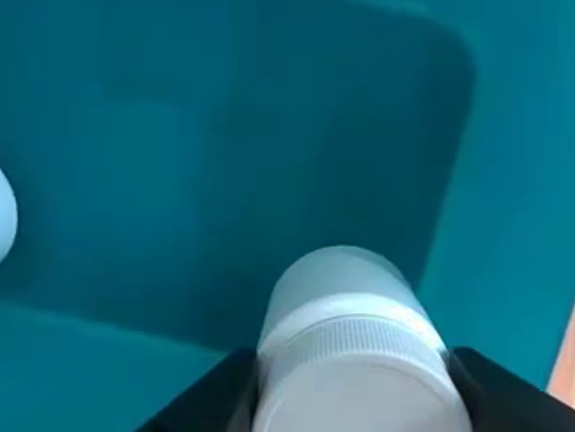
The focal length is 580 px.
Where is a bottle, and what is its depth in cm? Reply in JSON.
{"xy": [356, 408], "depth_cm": 8.6}
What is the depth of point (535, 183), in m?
0.171
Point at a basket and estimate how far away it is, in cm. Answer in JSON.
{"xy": [190, 162], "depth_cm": 16.4}
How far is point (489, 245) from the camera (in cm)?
17.4
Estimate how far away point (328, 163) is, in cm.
16.7
